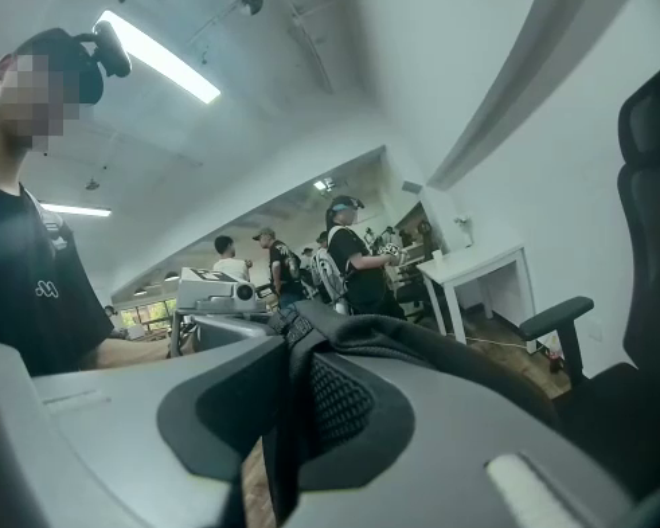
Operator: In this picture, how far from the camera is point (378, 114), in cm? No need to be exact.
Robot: 226
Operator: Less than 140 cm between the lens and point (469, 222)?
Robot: no
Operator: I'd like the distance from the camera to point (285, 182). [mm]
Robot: 2591
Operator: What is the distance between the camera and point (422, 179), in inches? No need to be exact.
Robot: 85
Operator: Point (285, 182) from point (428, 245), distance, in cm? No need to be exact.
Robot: 201
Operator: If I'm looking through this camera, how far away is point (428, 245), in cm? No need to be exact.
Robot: 239
